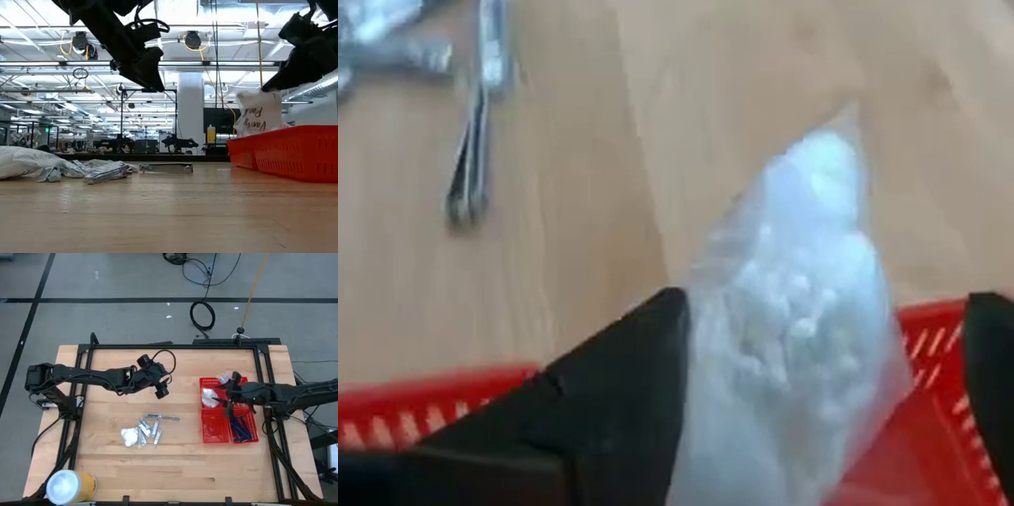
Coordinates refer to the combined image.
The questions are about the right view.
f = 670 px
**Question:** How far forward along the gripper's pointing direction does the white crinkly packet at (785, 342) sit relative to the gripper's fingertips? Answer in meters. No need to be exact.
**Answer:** 0.01

